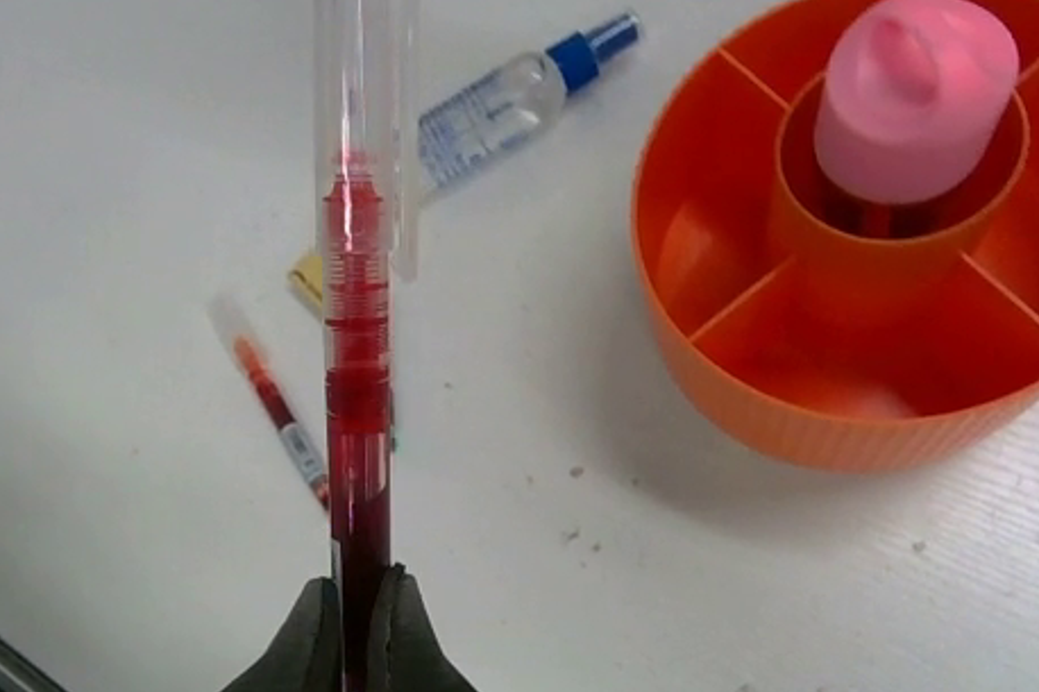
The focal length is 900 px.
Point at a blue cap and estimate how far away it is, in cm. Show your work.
Location: (579, 55)
Edge pixels: (562, 69), (639, 30)
Apparent span = sqrt((639 - 562)**2 + (69 - 30)**2) = 86 px
Physical span ~ 3.8 cm
Depth = focal length * physical span / apparent span = 900 * 3.8 / 86 = 39.8 cm
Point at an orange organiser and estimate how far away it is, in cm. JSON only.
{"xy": [840, 350], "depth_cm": 31.0}
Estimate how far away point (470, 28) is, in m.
0.437
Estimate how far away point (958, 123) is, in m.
0.209
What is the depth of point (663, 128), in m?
0.295
